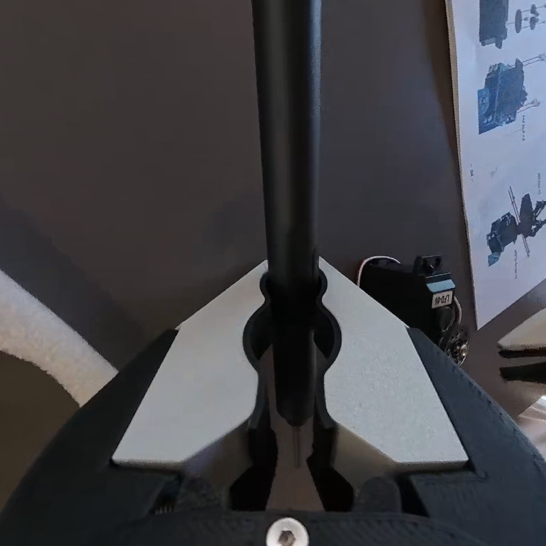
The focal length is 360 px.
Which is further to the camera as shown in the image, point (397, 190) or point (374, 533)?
point (397, 190)

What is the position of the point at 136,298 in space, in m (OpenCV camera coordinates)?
(-0.050, 0.010, 0.134)

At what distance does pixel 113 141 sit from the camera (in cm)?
12.3

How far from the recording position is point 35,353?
0.11 meters

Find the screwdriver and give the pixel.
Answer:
(287, 99)

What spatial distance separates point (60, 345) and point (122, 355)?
0.02 m

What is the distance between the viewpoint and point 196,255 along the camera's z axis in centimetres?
14.1

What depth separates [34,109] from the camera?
0.11m

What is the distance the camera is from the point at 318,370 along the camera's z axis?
162mm

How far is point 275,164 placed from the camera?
0.10 meters

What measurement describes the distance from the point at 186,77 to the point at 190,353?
0.10 metres

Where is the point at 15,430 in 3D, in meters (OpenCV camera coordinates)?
(-0.086, 0.054, 0.123)

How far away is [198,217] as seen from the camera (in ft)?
0.46

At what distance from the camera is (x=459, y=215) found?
20.4 centimetres

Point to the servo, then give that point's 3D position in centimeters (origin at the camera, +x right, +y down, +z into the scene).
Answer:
[422,298], at (6.5, 1.1, 14.8)

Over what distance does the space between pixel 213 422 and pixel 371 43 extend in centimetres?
16.6

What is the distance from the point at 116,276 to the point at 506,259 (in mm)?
239
